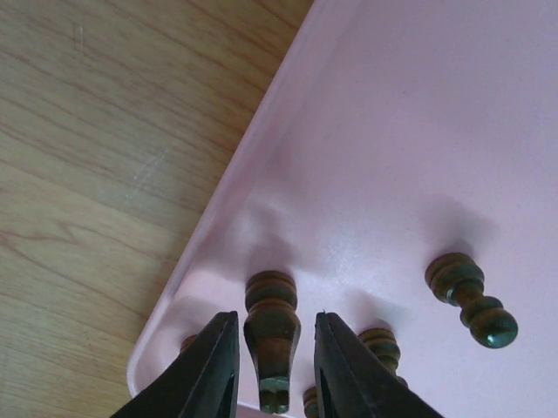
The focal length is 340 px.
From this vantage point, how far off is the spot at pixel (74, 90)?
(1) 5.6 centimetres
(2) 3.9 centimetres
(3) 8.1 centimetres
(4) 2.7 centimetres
(3) 8.1 centimetres

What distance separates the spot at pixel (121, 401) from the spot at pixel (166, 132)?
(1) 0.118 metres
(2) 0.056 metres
(1) 0.118 metres

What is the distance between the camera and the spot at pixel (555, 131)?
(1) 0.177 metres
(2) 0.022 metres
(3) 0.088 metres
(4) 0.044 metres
(3) 0.088 metres

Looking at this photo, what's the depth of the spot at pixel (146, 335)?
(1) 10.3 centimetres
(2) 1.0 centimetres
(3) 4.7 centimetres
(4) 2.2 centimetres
(1) 10.3 centimetres

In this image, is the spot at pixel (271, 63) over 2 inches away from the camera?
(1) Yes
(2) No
(1) Yes

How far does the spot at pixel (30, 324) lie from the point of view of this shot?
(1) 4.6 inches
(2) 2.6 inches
(1) 4.6 inches

